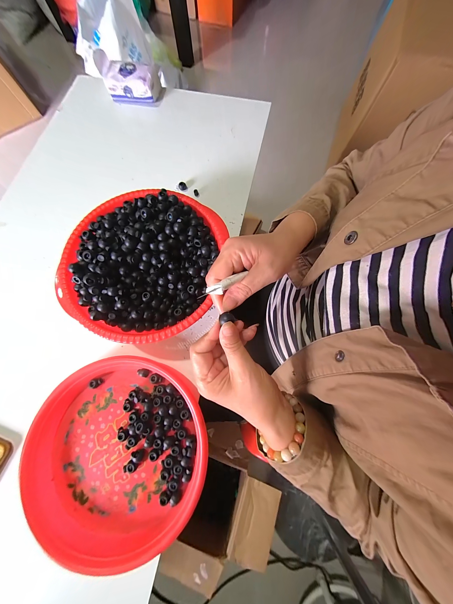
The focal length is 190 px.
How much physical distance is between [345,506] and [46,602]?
47.3 cm

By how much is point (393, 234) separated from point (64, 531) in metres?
0.502

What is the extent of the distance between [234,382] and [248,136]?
69.3 centimetres

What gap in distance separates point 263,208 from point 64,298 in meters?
1.951

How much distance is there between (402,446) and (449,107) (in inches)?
10.54

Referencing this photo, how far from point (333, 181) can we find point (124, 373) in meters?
0.425

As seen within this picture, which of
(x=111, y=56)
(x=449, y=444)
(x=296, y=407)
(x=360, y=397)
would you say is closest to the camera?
(x=449, y=444)

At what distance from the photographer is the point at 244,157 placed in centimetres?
63.8

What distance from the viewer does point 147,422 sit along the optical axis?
29.2 centimetres

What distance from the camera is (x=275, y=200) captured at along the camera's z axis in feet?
5.794

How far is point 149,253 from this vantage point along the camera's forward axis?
10.90 inches

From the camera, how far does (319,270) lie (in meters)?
0.209

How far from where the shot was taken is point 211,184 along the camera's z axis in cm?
40.5

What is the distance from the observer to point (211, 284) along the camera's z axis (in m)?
0.190

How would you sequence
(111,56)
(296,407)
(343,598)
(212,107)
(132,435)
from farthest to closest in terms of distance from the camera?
(111,56), (343,598), (212,107), (132,435), (296,407)

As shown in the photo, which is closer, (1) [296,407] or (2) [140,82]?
(1) [296,407]

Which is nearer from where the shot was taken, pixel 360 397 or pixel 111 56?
pixel 360 397

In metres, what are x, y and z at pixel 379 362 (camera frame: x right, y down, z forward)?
(0.117, 0.046, 0.146)

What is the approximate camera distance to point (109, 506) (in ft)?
0.881

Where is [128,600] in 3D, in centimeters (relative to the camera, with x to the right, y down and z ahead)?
(-15.9, 48.7, 31.2)

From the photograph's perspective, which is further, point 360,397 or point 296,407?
point 296,407

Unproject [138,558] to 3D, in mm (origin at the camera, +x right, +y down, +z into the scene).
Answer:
(-109, 318, 237)

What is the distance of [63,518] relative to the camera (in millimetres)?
257
